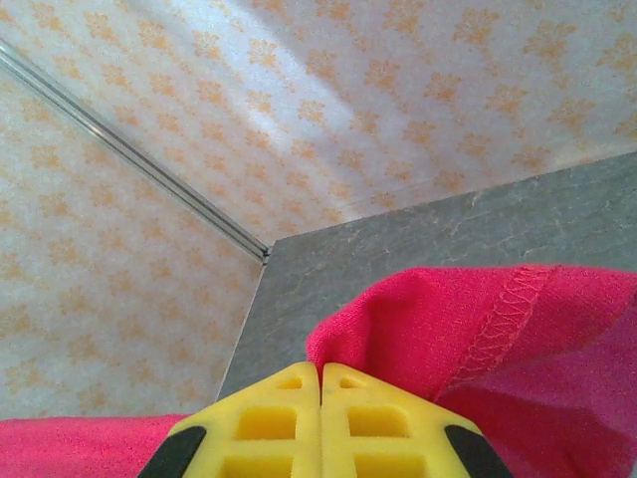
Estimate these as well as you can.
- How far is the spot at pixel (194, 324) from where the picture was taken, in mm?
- Maybe 917mm.
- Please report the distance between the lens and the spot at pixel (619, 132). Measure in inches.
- The camera is 22.3in from the spot at pixel (619, 132).
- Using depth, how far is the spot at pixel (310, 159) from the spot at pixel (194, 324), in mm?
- I get 476mm.
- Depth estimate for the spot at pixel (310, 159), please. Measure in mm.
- 773mm, roughly.
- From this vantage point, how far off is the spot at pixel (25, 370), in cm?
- 65.5cm, roughly.
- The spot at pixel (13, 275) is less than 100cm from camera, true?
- Yep
